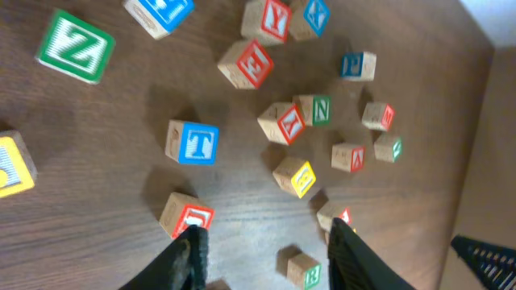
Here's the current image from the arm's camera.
Q: gripper aperture needed for the cube at (192,137)?
1. 0.029m 2. 0.041m 3. 0.059m
A: 2
Q: How far is the cube at (192,137) from me, looking through this camera?
1. 0.060m 2. 0.110m 3. 0.199m
A: 3
